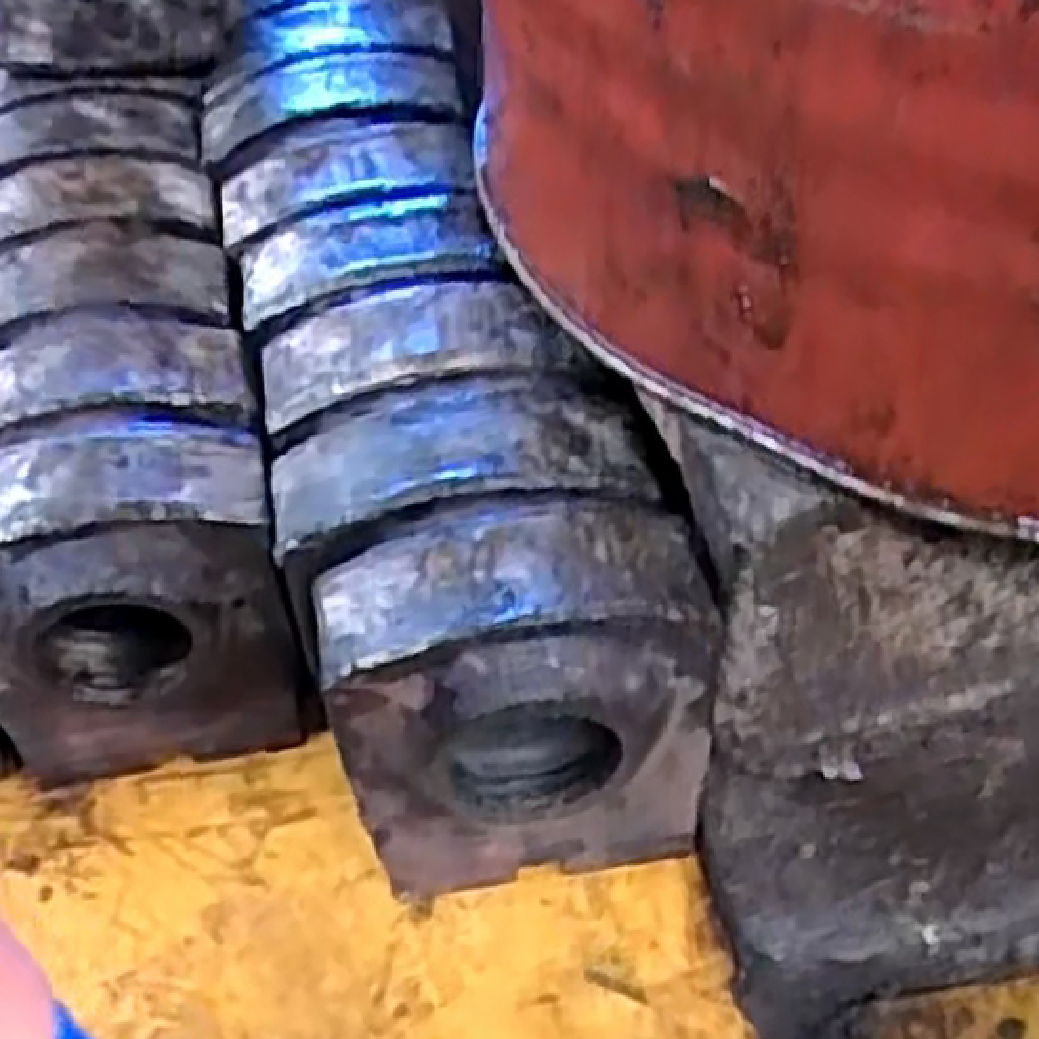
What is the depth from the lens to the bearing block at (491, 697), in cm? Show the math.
Edges: (317, 662), (716, 662)
Actual size across the view: about 16.7 cm
Size in the image = 716 - 317 = 399 px
Focal length: about 1370 px
Distance = focal length * actual size / size in the image = 1370 * 16.7 / 399 = 57.3 cm
